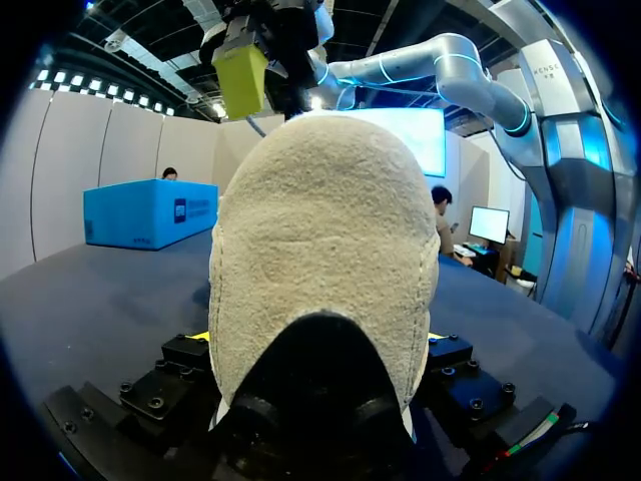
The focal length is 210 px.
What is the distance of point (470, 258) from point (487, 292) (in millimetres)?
1889

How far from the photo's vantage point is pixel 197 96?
323.9 centimetres

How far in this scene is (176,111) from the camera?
10.828 feet

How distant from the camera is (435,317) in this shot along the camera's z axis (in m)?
0.18

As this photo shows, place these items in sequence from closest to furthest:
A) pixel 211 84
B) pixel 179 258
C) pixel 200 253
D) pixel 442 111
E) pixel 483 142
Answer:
pixel 179 258 < pixel 200 253 < pixel 442 111 < pixel 483 142 < pixel 211 84

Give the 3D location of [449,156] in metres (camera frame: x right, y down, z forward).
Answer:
(1.506, -1.022, 1.954)

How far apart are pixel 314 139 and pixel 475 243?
2886mm

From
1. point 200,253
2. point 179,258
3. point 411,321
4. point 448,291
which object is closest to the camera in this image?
point 411,321

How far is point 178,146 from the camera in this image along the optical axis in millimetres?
1946

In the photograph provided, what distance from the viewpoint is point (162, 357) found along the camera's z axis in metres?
0.10

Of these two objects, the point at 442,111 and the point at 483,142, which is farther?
the point at 483,142

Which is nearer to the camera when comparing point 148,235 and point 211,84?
point 148,235

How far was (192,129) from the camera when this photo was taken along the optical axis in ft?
6.62

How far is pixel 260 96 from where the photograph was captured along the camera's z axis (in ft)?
0.28

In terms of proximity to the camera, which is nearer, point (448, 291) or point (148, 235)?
point (448, 291)

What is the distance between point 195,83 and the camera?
282.1 cm

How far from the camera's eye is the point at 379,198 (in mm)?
52

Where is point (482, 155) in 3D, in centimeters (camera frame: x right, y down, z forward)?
(230.1, -126.0, 211.8)

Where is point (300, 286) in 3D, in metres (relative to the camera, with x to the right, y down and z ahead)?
(-0.004, 0.010, 0.050)

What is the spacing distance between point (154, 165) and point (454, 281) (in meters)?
2.77

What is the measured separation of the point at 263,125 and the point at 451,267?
2.56 m

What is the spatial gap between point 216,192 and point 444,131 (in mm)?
1833
